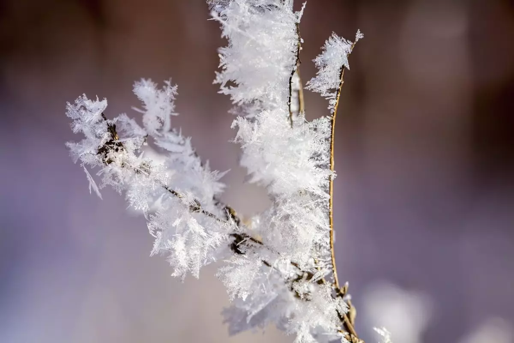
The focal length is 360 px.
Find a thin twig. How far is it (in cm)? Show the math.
Location: (330, 180)
Edge pixels: (336, 289), (353, 44)
Span in pixels = √((353 - 336)² + (289 - 44)²) = 246 px
True span ≈ 5.2 cm
Depth = focal length × true span / span in pixels = 360 × 5.2 / 246 = 7.6 cm
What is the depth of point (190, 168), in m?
0.082
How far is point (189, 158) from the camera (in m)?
0.083
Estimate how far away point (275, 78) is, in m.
0.074
